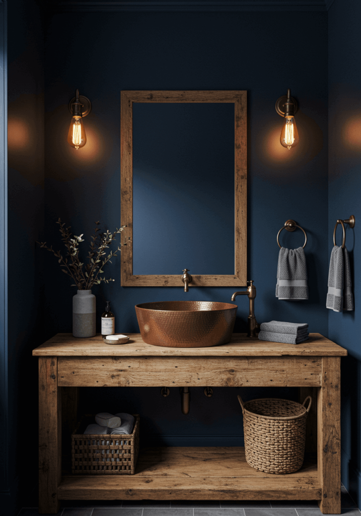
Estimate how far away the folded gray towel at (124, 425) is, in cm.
209.2
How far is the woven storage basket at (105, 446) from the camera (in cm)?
199.2
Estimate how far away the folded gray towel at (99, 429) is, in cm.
204.9
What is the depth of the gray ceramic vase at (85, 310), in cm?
217.2
